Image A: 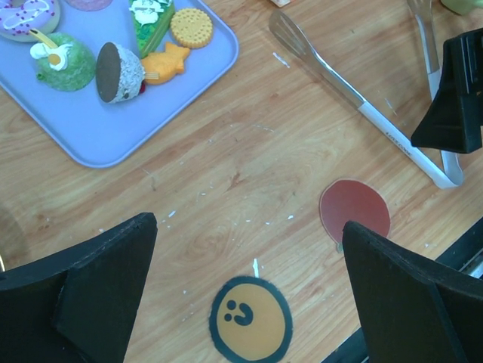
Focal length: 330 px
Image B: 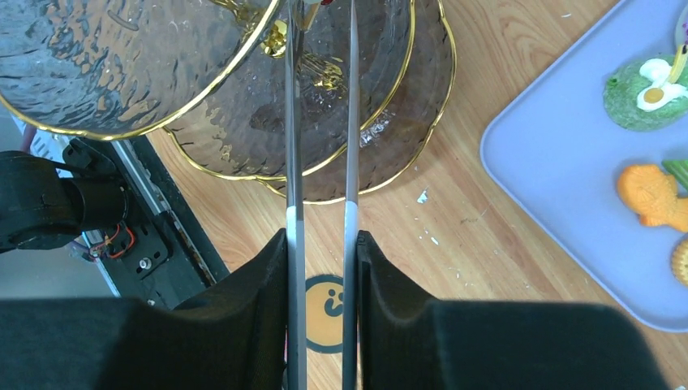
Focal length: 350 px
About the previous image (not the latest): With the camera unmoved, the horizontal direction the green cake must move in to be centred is right.
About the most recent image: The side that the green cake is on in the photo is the right.
